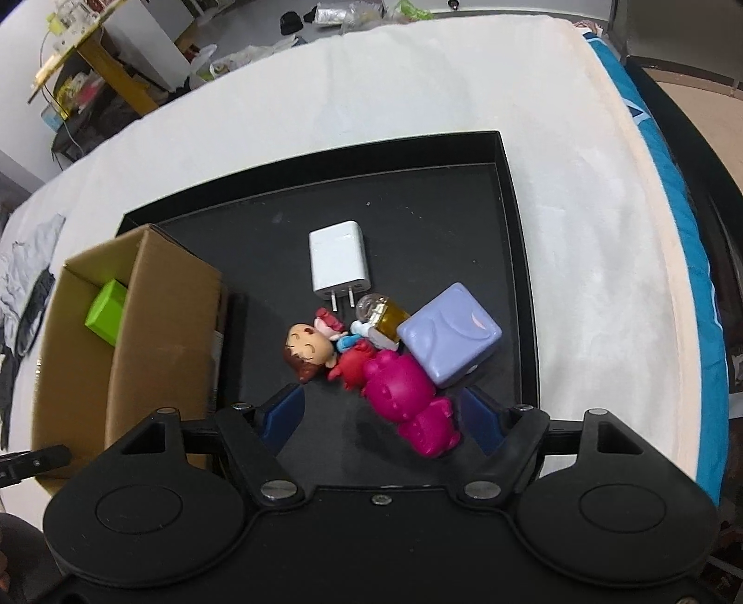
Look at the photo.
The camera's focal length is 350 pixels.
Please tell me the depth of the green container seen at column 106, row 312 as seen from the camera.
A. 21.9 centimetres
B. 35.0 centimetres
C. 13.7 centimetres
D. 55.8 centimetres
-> A
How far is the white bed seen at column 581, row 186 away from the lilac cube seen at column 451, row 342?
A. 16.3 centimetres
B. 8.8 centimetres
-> A
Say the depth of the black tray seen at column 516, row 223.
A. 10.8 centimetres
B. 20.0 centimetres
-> B
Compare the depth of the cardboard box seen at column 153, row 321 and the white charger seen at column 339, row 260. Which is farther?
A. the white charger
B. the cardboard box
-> A
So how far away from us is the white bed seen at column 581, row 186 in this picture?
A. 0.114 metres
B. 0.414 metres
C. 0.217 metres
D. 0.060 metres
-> C
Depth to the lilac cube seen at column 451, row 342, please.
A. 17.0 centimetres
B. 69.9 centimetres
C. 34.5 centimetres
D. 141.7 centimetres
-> A
